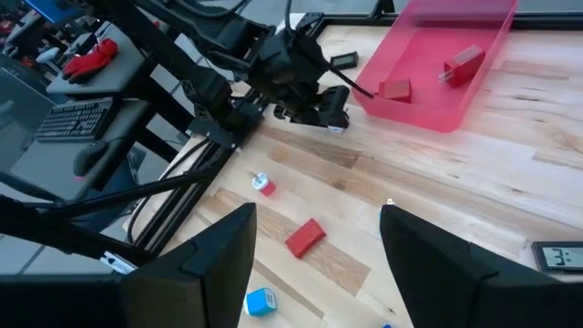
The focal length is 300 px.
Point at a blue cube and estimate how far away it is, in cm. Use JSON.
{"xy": [260, 304], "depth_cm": 44.4}
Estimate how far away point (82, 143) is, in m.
0.948
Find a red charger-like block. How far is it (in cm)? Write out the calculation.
Position in the image: (393, 89)
Edge pixels: (378, 90), (411, 90)
Apparent size = 411 - 378 = 33 px
Real size ≈ 5.8 cm
Distance from the camera = focal length * real size / apparent size = 300 * 5.8 / 33 = 52.7 cm
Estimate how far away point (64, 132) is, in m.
1.018
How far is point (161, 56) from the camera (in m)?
0.526
